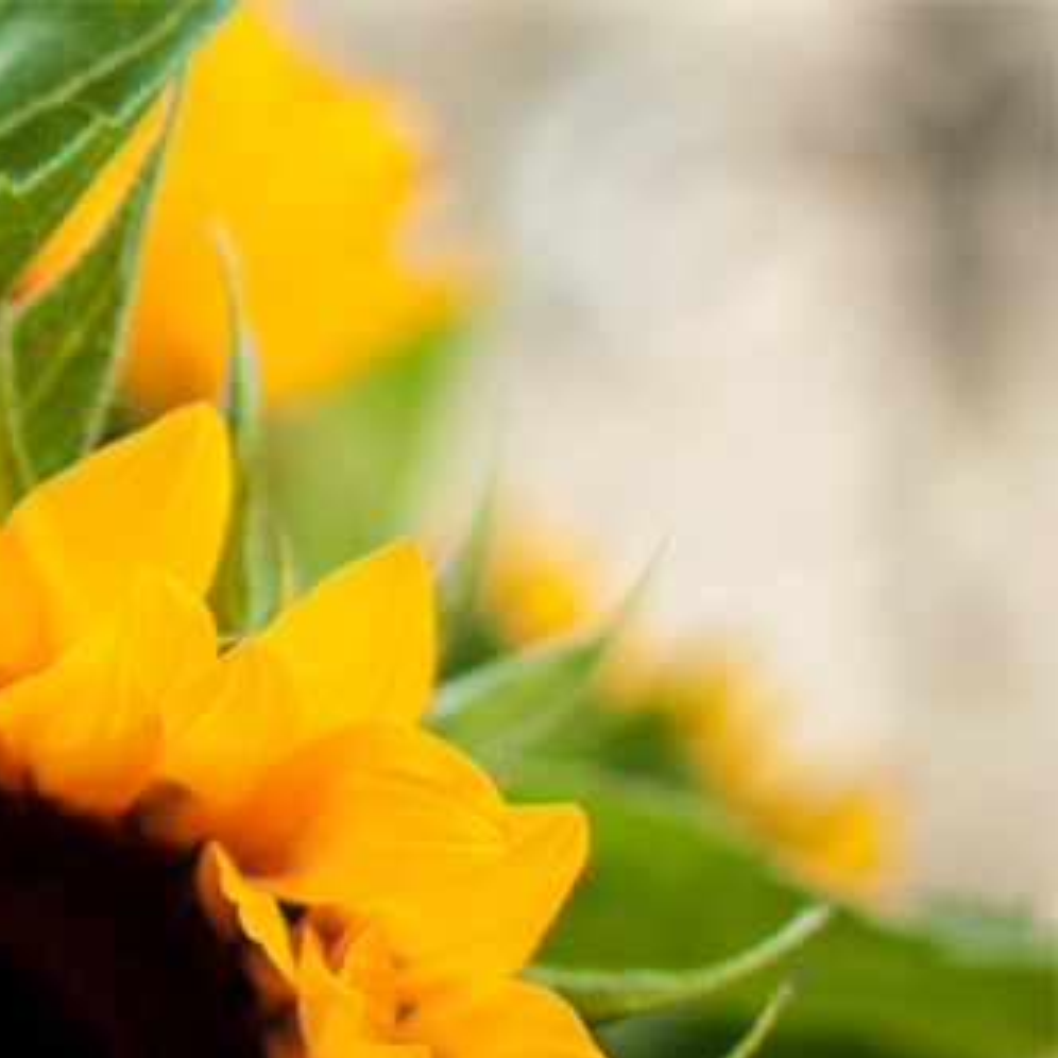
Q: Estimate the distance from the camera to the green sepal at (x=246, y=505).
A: 36.6 centimeters
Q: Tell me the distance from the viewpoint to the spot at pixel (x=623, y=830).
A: 43.2 centimeters
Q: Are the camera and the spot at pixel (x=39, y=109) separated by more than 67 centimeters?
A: no
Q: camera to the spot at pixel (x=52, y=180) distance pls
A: 35.0 centimeters
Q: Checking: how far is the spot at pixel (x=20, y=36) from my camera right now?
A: 36.8 centimeters
